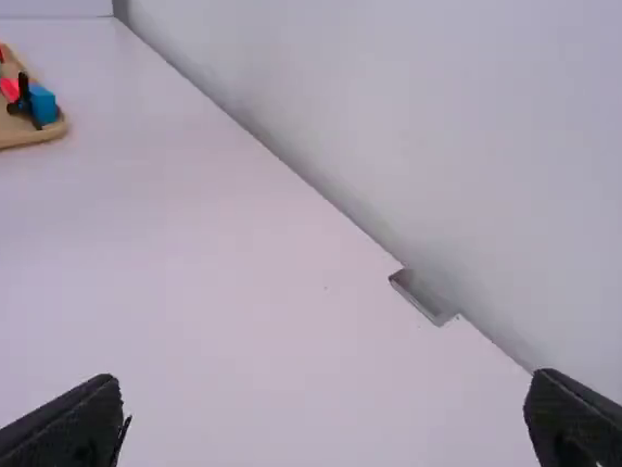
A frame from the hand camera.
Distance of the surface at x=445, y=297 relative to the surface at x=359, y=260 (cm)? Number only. 9.0
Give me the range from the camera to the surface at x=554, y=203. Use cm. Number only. 31.4
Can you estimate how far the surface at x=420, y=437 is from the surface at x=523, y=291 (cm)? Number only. 15.2
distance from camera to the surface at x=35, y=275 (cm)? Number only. 32.7
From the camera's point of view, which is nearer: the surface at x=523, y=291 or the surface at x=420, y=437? surface at x=420, y=437
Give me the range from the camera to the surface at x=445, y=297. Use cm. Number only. 40.4
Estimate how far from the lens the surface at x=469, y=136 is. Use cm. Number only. 35.2
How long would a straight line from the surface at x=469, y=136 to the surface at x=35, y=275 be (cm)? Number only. 36.1
